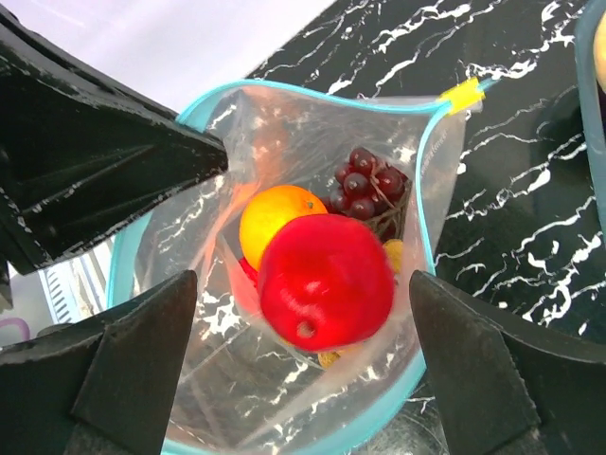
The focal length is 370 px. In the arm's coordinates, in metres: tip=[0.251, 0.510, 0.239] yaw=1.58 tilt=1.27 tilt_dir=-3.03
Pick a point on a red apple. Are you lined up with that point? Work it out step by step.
Red apple: at (325, 288)
Where the gripper would land, going straight down: (324, 296)
Offset right in the picture: about 0.000 m
Offset up in the picture: about 0.003 m
Picture right, in the arm's axes = (cos(yaw), sin(yaw)) = (cos(1.58), sin(1.58)) = (-0.009, 1.000)
Picture up, in the arm's axes = (-sin(yaw), cos(yaw)) = (-1.000, -0.009)
Move = offset right * picture right + offset up * picture up = 0.000 * (-0.009, 1.000) + 0.003 * (-1.000, -0.009) = (-0.003, 0.000) m
Target = tip + move = (0.251, 0.510) + (-0.003, 0.000) = (0.248, 0.510) m
Length of the move = sqrt((-0.003)^2 + 0.000^2) = 0.003 m
Lined up (within 0.02 m)? 0.003 < 0.02, so yes
